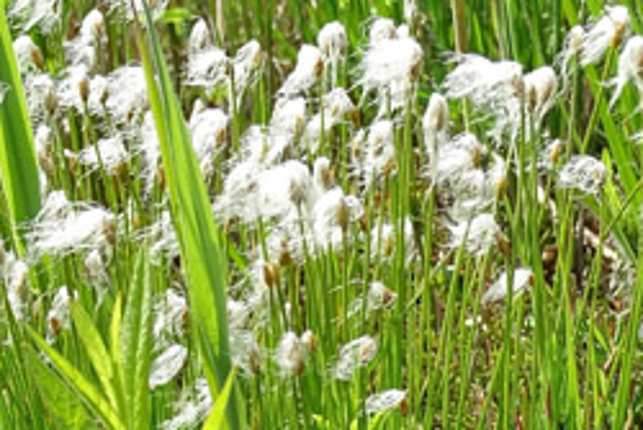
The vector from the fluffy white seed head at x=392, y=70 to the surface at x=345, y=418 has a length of ninety-four millimetres.
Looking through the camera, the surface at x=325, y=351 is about six hundred thirty millimetres away.
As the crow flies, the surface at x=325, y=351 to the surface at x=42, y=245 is eighty-three millimetres.
